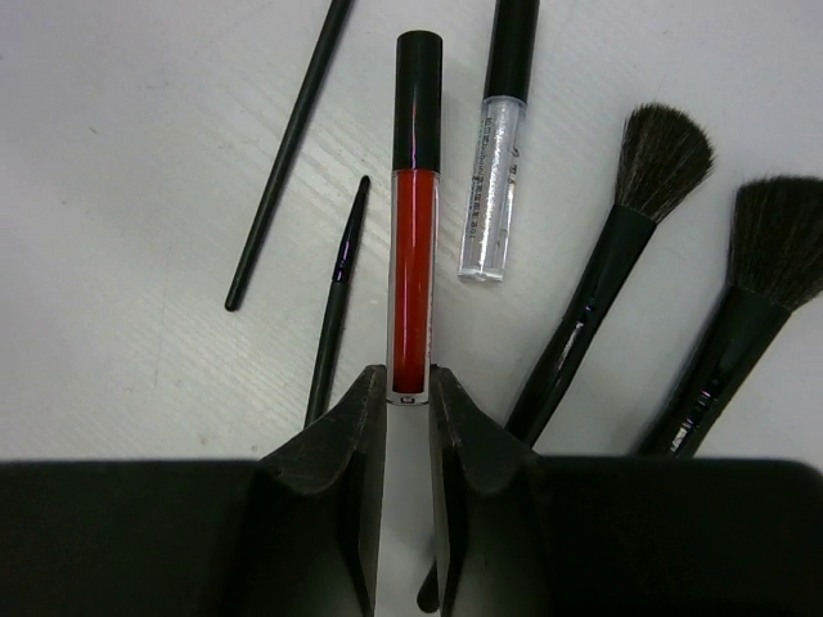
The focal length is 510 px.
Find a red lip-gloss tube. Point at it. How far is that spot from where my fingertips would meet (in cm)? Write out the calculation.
Where the fingertips would meet: pixel (407, 377), depth: about 14.9 cm
Red lip-gloss tube: pixel (416, 161), depth: about 13.0 cm
Ahead = object depth - fingertip depth = 13.0 - 14.9 = -1.9 cm
Right of the fingertips: about 0.2 cm
Down from the fingertips: about -5.8 cm
Total distance = sqrt(ahead^2 + right^2 + down^2) = sqrt((-1.9)^2 + 0.2^2 + (-5.8)^2) = 6.1 cm
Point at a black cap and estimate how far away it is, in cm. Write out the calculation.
Position in the image: (418, 84)
Edge pixels: (415, 167), (420, 31)
Size in pixels = sqrt((420 - 415)^2 + (167 - 31)^2) = 136 px
Actual size: about 3.6 cm
Distance = focal length * actual size / size in pixels = 510 * 3.6 / 136 = 13.5 cm
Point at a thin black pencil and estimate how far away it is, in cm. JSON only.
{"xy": [289, 142], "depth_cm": 16.5}
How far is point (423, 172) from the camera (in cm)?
13.1
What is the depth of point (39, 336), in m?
0.170
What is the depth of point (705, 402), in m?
0.152
